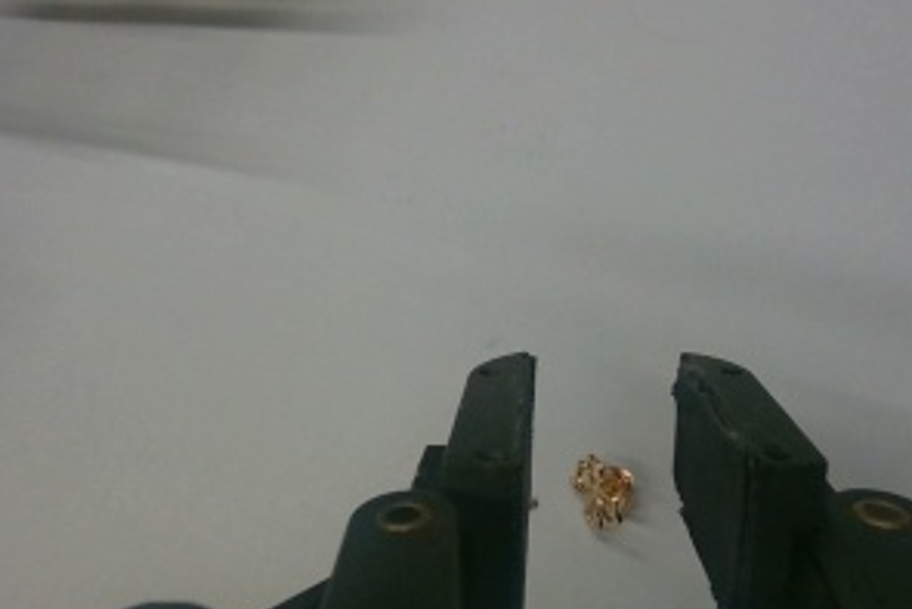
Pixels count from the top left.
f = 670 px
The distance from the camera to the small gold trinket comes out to 16 centimeters.
